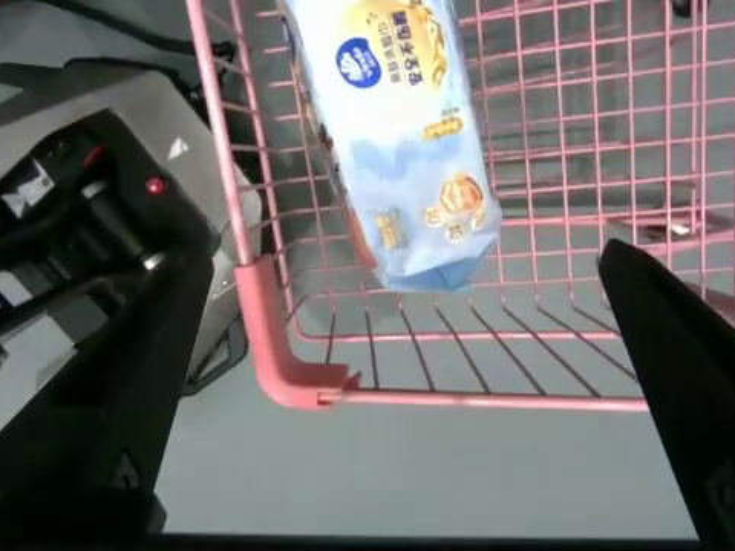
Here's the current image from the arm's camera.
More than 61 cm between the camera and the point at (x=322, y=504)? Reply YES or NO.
YES.
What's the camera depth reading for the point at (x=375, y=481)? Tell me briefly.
The camera is separated from the point at (x=375, y=481) by 94.3 cm.
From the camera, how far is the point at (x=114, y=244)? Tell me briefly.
From the viewpoint of this photo, the point at (x=114, y=244) is 82.5 cm away.
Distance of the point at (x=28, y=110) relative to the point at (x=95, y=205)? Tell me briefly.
The straight-line distance between the point at (x=95, y=205) and the point at (x=28, y=110) is 16.6 cm.
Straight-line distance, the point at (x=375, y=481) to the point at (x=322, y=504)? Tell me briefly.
The point at (x=375, y=481) and the point at (x=322, y=504) are 12.0 cm apart.
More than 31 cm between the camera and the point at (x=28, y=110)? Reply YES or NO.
YES.
